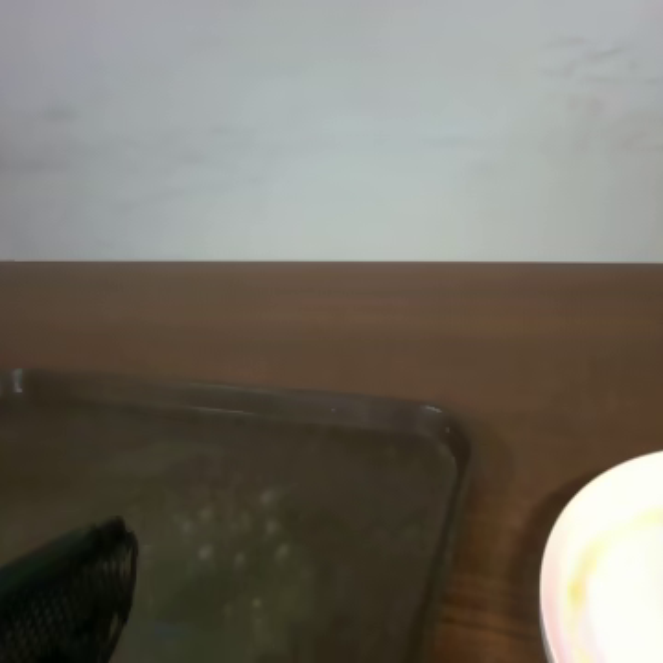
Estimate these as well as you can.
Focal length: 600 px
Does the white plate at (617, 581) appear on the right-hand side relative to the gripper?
yes
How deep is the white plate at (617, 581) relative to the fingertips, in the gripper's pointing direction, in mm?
132 mm from the fingertips.
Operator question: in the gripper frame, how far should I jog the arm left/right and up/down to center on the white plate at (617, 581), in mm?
The gripper should go 94 mm to the right and 150 mm down.
